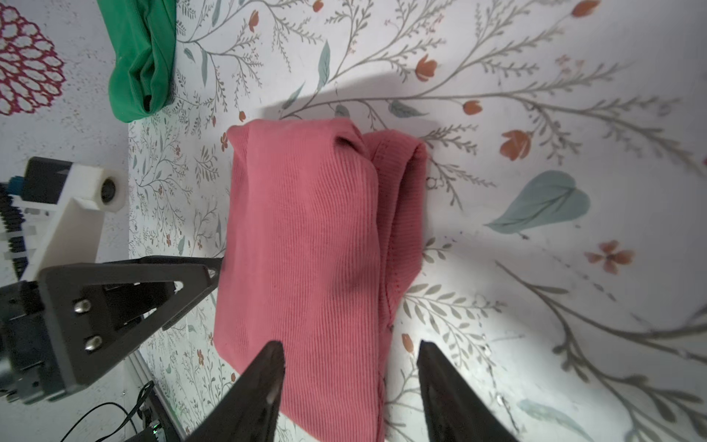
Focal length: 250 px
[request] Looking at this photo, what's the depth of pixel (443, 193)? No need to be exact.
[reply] It's roughly 0.12 meters from the lens.
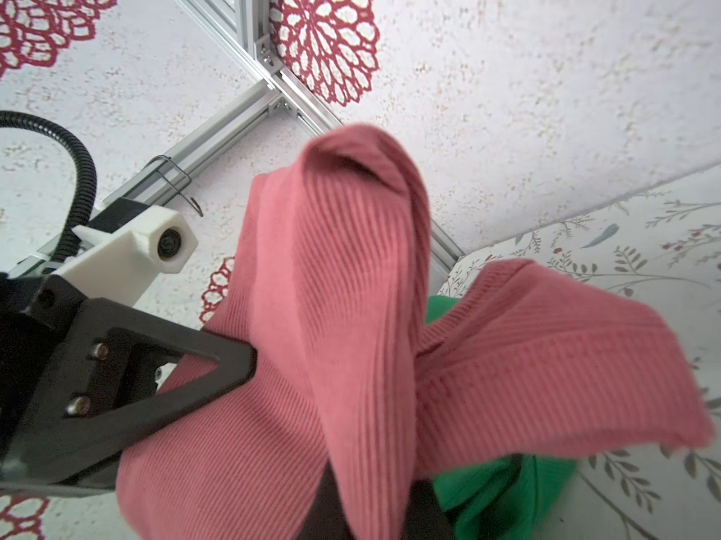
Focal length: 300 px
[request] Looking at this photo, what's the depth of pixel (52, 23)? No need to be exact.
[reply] It's roughly 0.40 meters from the lens.
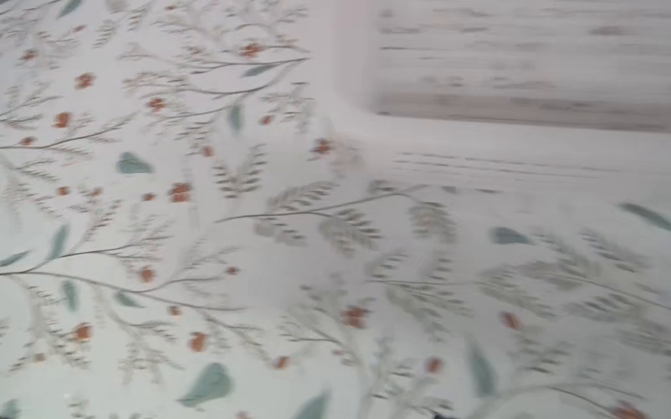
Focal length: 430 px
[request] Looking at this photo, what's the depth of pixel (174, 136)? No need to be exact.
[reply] It's roughly 0.31 meters from the lens.
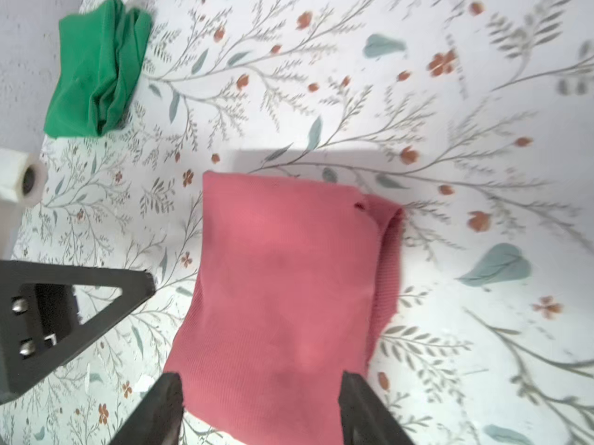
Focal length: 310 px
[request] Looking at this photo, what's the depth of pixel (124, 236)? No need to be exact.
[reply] It's roughly 0.35 meters from the lens.
